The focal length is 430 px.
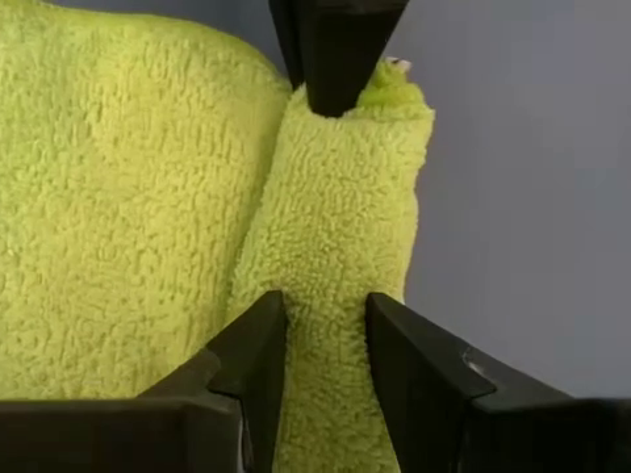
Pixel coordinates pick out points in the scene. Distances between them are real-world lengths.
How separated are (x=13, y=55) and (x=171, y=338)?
0.088 metres

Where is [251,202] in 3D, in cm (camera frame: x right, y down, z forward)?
(-1.8, -0.9, 11.8)

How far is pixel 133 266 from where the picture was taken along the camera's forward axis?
10.5 cm

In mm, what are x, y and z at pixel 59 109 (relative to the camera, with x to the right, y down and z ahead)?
(-69, -34, 110)

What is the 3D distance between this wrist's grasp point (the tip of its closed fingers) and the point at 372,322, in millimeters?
17

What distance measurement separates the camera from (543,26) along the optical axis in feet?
0.696

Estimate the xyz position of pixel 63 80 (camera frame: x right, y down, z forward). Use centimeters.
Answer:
(-6.9, -4.3, 11.2)

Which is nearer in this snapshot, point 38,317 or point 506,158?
point 38,317

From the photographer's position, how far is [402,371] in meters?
0.080

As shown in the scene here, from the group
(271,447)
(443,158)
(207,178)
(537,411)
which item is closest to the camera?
(537,411)

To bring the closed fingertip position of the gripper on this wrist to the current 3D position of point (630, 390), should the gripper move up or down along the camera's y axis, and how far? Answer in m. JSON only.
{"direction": "down", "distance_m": 0.034}

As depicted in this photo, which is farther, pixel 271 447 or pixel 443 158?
pixel 443 158

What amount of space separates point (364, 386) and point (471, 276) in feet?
0.210

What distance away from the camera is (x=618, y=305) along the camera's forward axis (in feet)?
0.553

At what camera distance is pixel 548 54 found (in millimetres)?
207

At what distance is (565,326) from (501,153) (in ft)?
0.224

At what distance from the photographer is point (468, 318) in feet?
0.460

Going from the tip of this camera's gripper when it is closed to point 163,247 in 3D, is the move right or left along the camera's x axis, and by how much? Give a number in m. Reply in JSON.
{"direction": "left", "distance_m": 0.041}

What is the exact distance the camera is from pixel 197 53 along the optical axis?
12.2 centimetres

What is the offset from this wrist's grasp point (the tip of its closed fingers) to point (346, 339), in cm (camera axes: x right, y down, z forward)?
(0.6, 0.5, -0.6)

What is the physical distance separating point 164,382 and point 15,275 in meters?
0.063

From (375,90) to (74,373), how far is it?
10.7 centimetres

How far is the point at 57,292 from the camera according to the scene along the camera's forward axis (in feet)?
0.326

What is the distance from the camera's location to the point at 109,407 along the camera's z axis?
3.4 centimetres

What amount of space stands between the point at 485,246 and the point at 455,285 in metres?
0.022

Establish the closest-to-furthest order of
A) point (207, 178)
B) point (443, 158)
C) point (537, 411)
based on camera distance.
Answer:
point (537, 411) → point (207, 178) → point (443, 158)

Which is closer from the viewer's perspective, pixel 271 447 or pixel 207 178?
pixel 271 447
